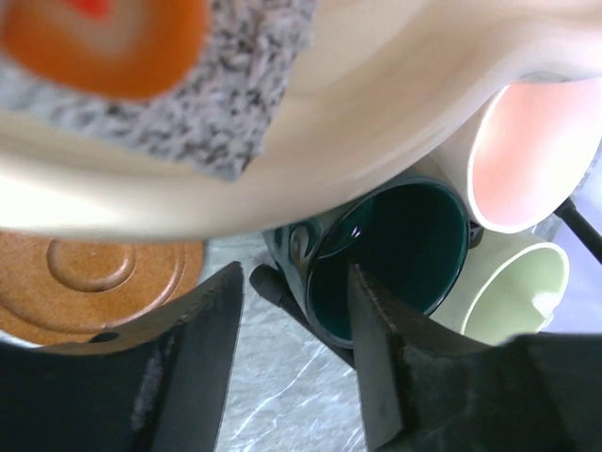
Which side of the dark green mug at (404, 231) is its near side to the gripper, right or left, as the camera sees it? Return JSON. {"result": "left"}
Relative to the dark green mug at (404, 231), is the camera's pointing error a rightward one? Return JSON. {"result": "no"}
